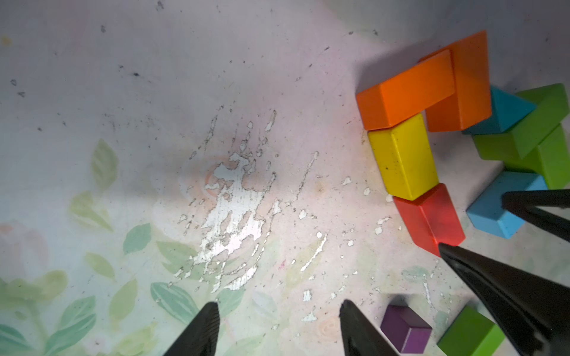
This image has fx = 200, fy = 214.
The range from the camera to the spot at pixel (56, 56) is 4.7 inches.
The estimated distance from the spot at pixel (234, 45) to the spot at pixel (189, 309) is 7.7 inches.
Between the spot at pixel (93, 248) and the spot at pixel (55, 90), the one that comes first in depth is the spot at pixel (55, 90).
Of the pair the spot at pixel (368, 122) and the spot at pixel (197, 104), the one farther out is the spot at pixel (368, 122).
The distance from the camera to the spot at pixel (189, 309) is 6.6 inches.
The spot at pixel (234, 45) has a depth from the camera of 5.4 inches.
As the crow flies, the spot at pixel (55, 90) to the spot at pixel (197, 104) is 3.2 inches.
